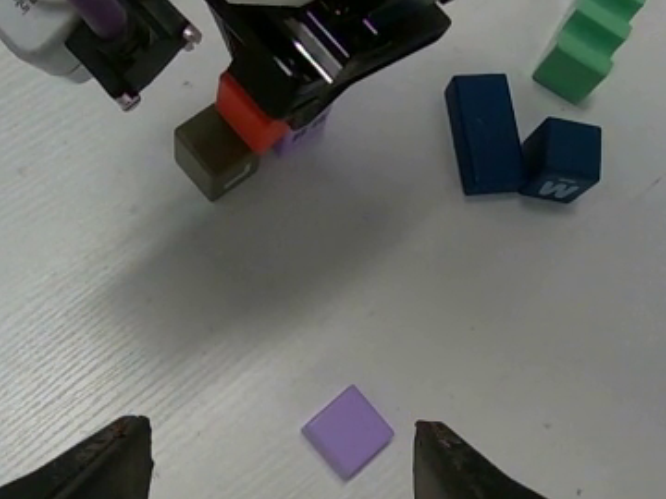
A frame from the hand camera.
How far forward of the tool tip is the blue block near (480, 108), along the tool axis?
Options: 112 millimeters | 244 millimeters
244 millimeters
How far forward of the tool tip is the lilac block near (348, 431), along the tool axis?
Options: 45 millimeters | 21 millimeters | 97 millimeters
97 millimeters
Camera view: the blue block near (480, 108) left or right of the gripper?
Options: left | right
right
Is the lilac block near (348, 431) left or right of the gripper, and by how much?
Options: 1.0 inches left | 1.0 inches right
1.0 inches right
